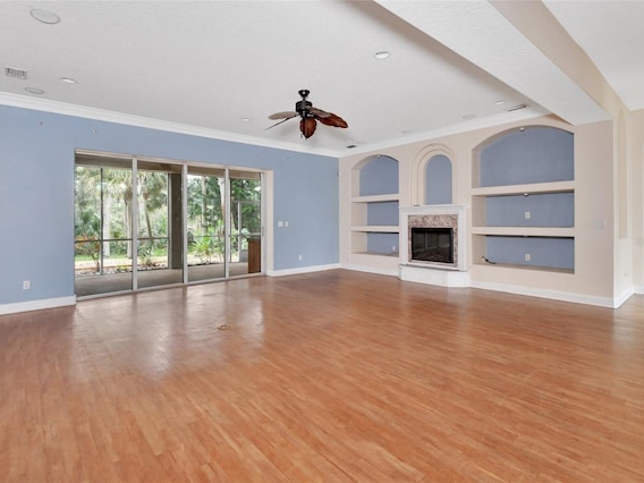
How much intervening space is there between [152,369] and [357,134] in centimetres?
577

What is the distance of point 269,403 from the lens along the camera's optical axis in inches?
97.8

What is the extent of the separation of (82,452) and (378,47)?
156 inches

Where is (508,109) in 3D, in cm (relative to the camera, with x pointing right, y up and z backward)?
(295, 209, -578)

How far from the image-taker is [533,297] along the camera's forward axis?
5.89 meters

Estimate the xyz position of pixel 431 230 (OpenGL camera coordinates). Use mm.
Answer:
(2212, 220, -7368)

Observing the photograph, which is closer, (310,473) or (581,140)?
(310,473)

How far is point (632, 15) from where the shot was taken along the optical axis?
10.7 feet

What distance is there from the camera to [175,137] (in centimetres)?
649

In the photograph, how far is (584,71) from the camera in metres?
3.97

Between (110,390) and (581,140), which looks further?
(581,140)

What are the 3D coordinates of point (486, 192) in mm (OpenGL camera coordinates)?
(2943, 882, -6520)

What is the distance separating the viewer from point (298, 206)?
27.7 feet

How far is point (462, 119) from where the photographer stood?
6.34 m

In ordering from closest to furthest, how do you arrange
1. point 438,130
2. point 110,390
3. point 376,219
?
1. point 110,390
2. point 438,130
3. point 376,219

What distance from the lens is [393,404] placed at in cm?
248

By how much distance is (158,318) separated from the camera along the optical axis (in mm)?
4610

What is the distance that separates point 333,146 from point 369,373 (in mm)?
6446

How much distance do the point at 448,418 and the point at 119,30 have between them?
13.6 ft

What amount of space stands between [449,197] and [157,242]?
19.2 feet

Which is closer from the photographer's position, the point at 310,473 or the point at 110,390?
the point at 310,473

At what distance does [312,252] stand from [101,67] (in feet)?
18.7

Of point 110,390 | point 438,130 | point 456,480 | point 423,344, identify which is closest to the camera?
point 456,480
